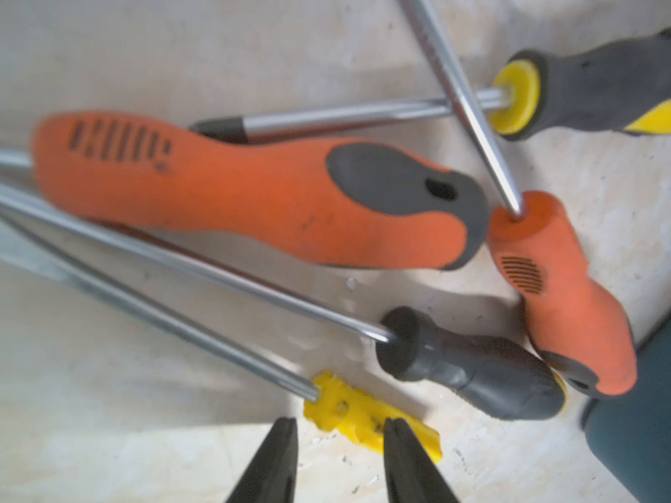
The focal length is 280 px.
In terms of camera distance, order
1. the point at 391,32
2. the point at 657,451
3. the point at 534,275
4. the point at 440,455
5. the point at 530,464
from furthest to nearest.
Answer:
the point at 530,464
the point at 657,451
the point at 440,455
the point at 534,275
the point at 391,32

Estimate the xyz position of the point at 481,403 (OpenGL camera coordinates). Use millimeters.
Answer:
(49, -48, -94)

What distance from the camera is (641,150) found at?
0.103 meters

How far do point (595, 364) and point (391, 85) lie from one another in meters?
0.109

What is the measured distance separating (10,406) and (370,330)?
0.092 meters

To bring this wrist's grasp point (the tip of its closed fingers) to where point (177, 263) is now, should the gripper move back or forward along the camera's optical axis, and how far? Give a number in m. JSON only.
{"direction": "back", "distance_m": 0.028}

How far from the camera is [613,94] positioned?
0.216 ft

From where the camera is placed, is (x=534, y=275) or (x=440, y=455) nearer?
(x=534, y=275)

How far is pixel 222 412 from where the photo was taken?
8.7cm

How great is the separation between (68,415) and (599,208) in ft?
0.596

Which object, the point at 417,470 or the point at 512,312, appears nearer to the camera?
the point at 417,470

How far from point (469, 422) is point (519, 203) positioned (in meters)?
0.111

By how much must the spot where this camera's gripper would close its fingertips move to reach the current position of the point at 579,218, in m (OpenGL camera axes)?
(0.091, 0.066, -0.013)

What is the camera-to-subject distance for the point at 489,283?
4.11 inches

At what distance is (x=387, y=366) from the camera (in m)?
0.085

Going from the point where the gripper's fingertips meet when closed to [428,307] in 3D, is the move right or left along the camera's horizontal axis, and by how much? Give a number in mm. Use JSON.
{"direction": "right", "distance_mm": 34}

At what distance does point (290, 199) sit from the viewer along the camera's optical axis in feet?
0.168

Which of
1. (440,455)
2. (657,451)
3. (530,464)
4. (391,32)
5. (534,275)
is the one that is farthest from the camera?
(530,464)

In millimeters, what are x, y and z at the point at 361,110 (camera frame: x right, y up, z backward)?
(6, 30, -65)

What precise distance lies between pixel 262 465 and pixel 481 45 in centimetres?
10.9

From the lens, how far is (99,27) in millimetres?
48

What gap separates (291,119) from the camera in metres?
0.062

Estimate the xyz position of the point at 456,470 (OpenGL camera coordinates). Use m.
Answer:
(0.067, -0.114, -0.153)

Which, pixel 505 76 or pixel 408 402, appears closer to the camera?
pixel 505 76

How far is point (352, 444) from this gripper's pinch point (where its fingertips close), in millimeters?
31

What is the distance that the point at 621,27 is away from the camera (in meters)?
0.081

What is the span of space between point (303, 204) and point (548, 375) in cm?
10.5
